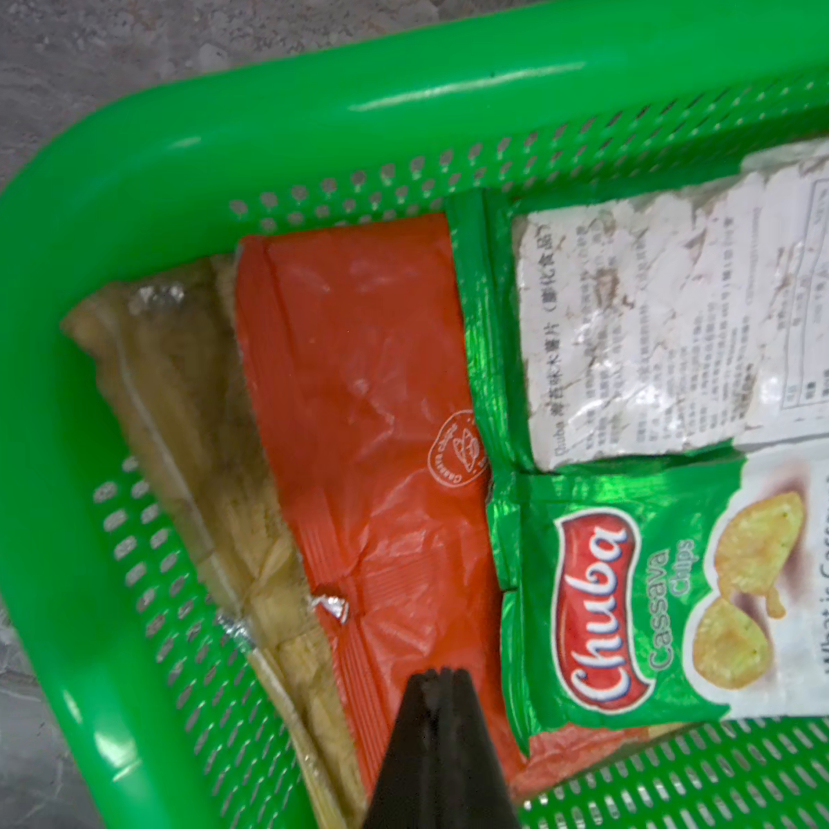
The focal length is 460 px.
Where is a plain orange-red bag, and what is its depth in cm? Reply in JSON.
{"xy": [350, 323], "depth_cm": 13.1}
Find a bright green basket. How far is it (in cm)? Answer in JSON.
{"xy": [530, 99], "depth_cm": 10.6}
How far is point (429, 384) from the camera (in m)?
0.142
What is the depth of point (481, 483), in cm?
15.6
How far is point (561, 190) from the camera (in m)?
0.138
